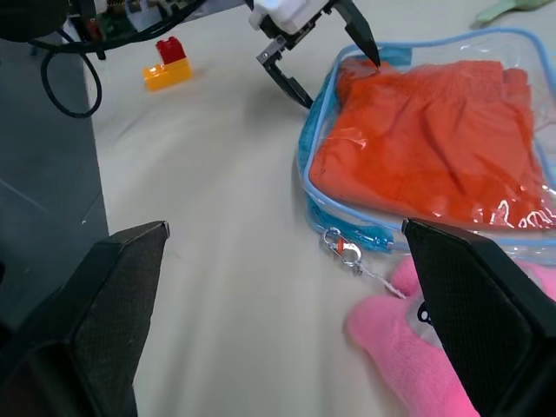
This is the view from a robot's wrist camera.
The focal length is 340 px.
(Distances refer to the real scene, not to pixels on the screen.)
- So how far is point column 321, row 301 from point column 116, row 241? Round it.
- Roughly 0.17 meters in a straight line.
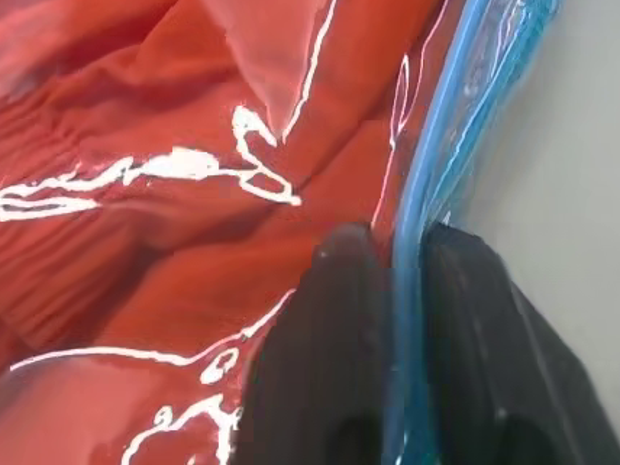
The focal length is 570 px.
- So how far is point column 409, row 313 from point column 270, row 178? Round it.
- Roughly 0.04 meters in a straight line.
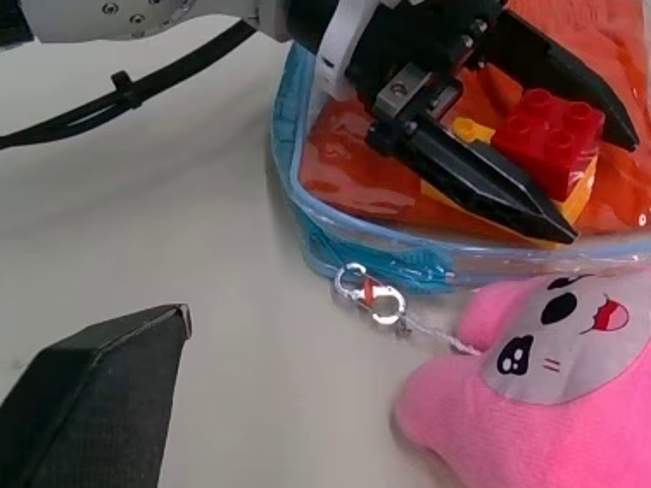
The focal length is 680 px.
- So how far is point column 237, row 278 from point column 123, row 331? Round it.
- Roughly 0.20 meters in a straight line.
